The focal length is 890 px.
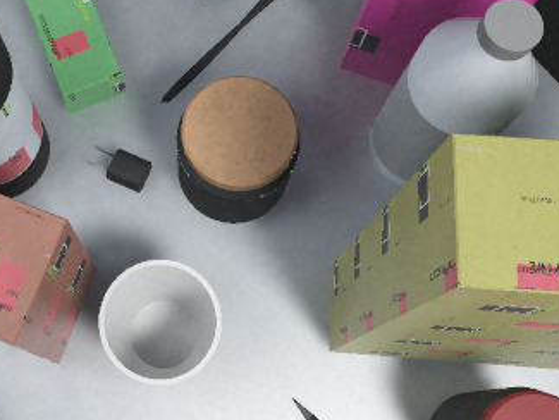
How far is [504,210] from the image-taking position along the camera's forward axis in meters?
0.343

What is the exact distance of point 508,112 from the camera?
0.523 metres

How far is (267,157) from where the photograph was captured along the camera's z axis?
1.826 ft

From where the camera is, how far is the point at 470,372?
2.103 feet

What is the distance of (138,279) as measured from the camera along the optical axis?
0.563m

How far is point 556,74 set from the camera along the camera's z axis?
979 mm

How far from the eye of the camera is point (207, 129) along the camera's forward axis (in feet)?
1.827

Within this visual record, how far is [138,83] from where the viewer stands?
664 millimetres
